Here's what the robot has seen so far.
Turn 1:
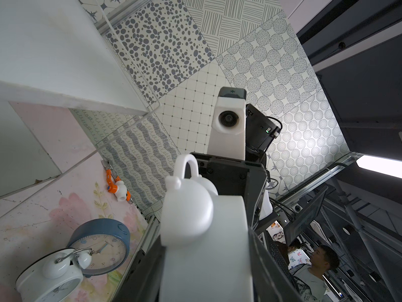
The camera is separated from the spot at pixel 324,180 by 0.778 m.
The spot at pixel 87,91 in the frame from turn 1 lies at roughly 0.129 m from the camera.
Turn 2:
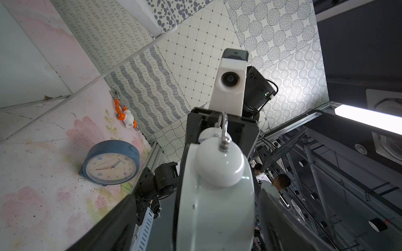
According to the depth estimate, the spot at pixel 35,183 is 0.262 m from the camera.
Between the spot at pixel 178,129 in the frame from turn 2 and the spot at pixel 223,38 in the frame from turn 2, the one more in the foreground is the spot at pixel 223,38 in the frame from turn 2.
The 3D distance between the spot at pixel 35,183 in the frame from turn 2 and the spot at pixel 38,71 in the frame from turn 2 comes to 0.205 m.
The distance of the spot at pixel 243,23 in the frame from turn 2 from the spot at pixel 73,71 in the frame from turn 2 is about 0.683 m.
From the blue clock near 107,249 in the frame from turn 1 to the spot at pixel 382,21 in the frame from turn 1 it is 3.118 m.
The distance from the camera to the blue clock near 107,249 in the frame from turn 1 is 0.390 m.
